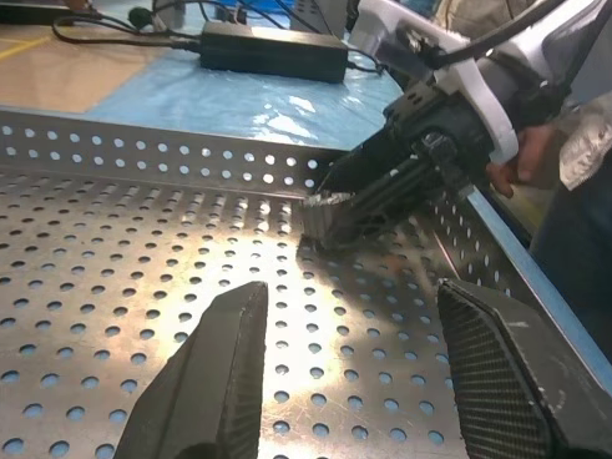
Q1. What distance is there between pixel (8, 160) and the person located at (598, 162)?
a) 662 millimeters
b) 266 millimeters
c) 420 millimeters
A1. a)

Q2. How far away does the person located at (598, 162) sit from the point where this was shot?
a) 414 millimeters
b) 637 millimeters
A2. b)

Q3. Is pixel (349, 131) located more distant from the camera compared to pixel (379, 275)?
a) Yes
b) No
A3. a)

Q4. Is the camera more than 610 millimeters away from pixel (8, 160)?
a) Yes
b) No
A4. b)

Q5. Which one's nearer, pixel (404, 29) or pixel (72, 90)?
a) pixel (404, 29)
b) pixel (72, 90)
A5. a)

